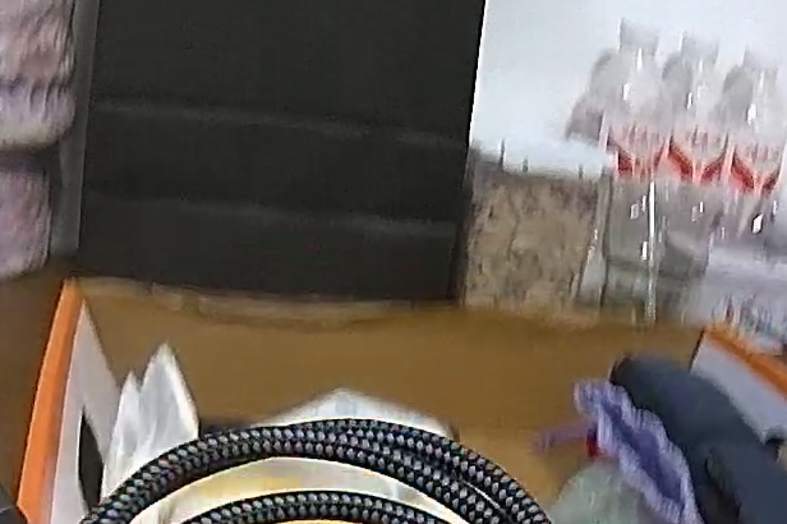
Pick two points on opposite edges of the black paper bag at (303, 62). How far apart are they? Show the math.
Physical size ≈ 25.4 cm
Endpoints: (91, 43), (477, 78)
Size in pixels = √((477 − 91)² + (78 − 43)²) = 388 px
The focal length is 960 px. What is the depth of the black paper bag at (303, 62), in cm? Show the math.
Depth = focal length × physical size / size in pixels = 960 × 25.4 / 388 = 62.8 cm
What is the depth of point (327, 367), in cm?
45.0
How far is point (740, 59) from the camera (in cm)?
73.4
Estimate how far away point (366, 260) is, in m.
0.65
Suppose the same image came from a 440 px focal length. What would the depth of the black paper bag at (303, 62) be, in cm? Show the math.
Depth = focal length × physical size / size in pixels = 440 × 25.4 / 388 = 28.8 cm
